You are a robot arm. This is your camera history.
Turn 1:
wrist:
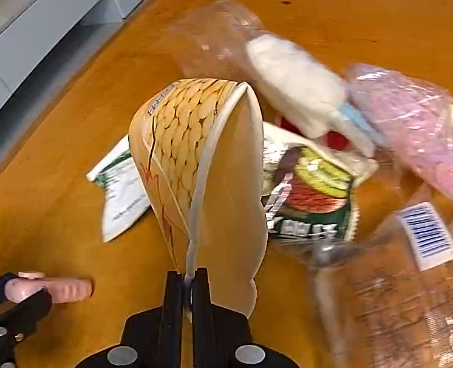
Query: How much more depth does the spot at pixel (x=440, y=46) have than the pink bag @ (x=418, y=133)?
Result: 0.121 m farther.
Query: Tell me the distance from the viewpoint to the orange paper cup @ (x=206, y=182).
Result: I'd estimate 0.120 m.
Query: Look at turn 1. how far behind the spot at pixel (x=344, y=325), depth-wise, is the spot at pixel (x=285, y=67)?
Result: Estimated 0.069 m.
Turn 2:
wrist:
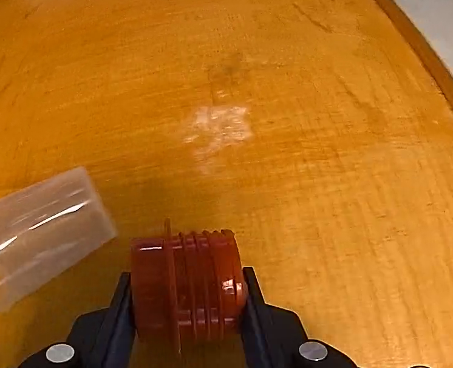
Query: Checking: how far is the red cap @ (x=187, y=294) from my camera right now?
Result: Close to 0.104 m.
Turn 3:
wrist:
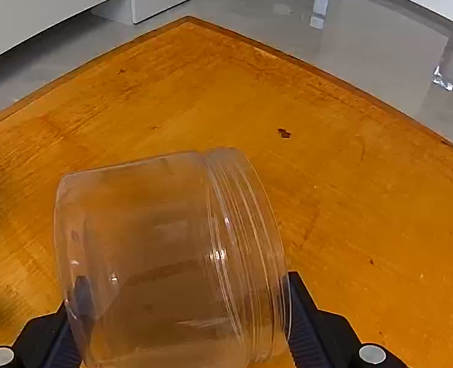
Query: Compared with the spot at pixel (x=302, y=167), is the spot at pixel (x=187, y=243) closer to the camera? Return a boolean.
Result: True
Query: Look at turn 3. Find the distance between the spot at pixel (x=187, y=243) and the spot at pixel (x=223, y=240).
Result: Around 0.011 m, point to point.
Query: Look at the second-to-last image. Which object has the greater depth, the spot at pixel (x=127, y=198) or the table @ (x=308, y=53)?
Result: The table @ (x=308, y=53) sits farther back.
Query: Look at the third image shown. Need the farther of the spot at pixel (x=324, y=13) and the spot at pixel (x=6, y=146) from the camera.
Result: The spot at pixel (x=324, y=13) sits farther back.
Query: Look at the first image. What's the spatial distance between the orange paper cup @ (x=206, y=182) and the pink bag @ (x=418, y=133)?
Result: Looks like 0.157 m.
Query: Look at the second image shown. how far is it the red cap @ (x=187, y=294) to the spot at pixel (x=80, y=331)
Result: The distance is about 0.033 m.
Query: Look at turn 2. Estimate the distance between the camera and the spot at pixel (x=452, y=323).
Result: Roughly 0.124 m from the viewpoint.
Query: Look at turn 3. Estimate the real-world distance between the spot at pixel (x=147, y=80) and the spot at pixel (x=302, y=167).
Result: Just about 0.183 m.
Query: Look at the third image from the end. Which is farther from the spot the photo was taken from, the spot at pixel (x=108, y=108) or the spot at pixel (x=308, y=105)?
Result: That's the spot at pixel (x=108, y=108).
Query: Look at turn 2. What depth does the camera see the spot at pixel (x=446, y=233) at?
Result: Maybe 0.145 m.
